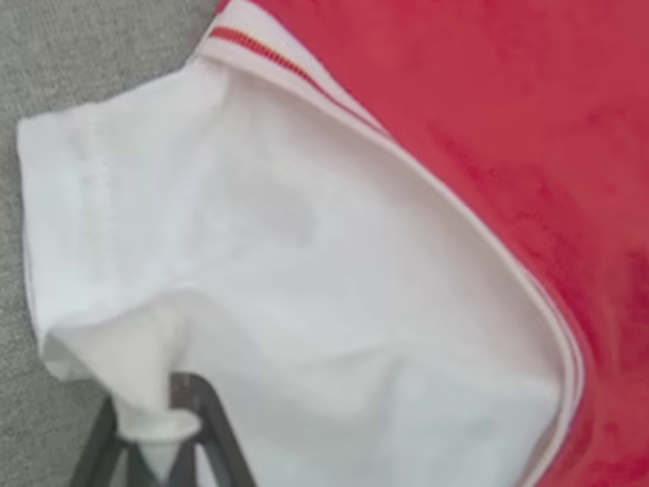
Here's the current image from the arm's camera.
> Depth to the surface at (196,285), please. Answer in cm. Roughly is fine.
~16 cm
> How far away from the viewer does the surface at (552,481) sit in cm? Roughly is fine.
~19 cm
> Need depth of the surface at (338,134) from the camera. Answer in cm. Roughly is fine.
~19 cm
